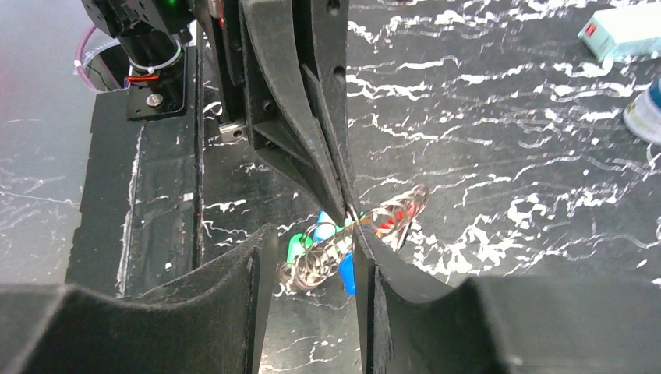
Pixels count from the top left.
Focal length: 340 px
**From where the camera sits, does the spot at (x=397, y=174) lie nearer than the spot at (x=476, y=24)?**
Yes.

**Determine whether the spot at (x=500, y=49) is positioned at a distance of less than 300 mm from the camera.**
No.

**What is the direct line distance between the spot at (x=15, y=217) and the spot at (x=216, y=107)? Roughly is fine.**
237 mm.

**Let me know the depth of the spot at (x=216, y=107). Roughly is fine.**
415 mm.

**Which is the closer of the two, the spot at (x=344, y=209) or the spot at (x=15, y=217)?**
The spot at (x=344, y=209).

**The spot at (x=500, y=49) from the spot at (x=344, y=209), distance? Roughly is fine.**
406 mm.

